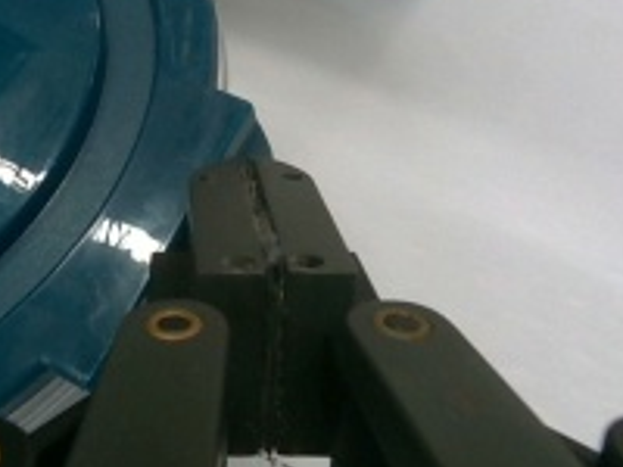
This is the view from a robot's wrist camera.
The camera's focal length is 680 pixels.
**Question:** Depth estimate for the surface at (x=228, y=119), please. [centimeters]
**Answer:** 11.6 cm

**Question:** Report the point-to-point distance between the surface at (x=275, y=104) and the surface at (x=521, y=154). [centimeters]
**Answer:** 6.5 cm

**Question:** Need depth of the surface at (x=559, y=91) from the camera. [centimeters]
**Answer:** 19.3 cm

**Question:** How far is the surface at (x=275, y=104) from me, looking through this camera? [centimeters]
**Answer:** 19.0 cm

